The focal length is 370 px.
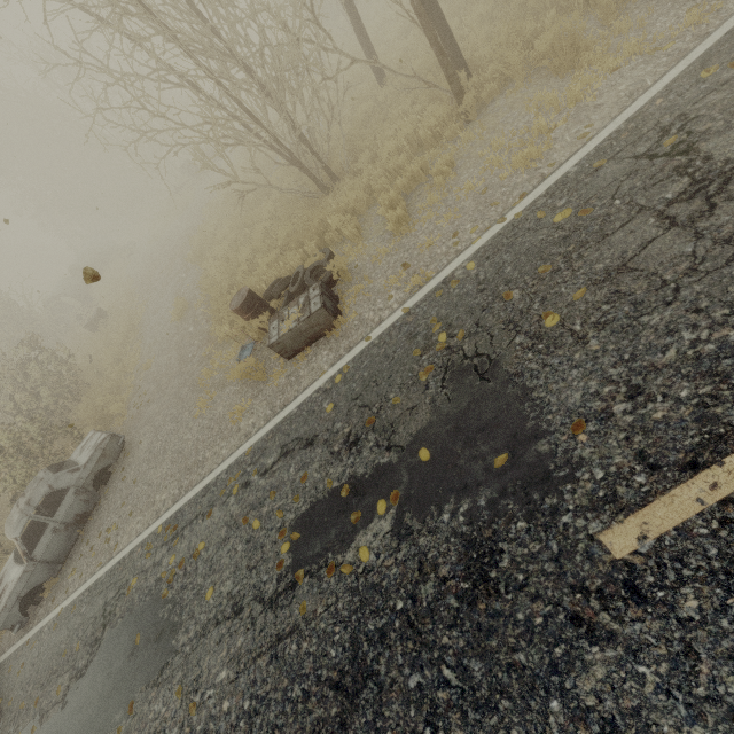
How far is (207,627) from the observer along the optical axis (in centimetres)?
446

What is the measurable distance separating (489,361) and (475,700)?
280 cm

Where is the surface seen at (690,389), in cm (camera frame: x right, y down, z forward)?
(240, 17, 272)

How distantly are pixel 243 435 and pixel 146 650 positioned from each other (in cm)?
312

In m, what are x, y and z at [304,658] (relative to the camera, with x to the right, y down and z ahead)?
(-0.60, 2.79, 3.51)

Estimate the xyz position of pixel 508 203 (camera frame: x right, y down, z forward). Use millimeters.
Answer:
(2011, -2320, 5211)

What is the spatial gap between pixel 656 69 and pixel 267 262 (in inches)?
297

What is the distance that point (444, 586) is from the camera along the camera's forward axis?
3078mm

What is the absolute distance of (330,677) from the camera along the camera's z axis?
3279mm

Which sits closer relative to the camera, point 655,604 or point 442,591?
point 655,604

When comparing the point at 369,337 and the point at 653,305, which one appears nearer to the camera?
the point at 653,305

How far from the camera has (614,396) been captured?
301cm

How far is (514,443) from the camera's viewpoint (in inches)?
130

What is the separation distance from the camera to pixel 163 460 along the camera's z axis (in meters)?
7.88

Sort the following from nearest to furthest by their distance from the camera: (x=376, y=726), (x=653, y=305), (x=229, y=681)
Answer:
(x=376, y=726) < (x=653, y=305) < (x=229, y=681)

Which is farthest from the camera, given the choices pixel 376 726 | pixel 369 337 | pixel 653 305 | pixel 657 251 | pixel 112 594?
pixel 112 594

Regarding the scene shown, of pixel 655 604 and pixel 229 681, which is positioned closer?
pixel 655 604

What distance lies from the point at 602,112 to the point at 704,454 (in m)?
4.83

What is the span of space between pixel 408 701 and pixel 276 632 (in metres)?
1.63

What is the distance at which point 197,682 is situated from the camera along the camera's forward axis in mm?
4141

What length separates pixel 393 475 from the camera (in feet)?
12.9

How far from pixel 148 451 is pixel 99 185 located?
32.3 meters

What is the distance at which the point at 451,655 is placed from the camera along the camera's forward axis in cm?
281
